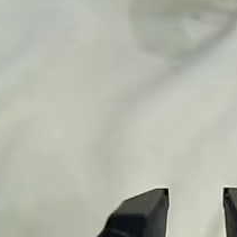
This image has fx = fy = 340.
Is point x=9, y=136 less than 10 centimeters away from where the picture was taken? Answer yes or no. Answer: No.
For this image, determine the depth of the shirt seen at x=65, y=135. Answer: 21.8 centimeters.
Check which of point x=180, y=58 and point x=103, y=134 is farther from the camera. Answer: Point x=180, y=58.
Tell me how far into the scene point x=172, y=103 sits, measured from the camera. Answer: 23.5 centimeters.
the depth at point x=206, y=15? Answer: 29.1 centimeters.
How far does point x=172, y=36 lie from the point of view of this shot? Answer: 27.7 centimeters.
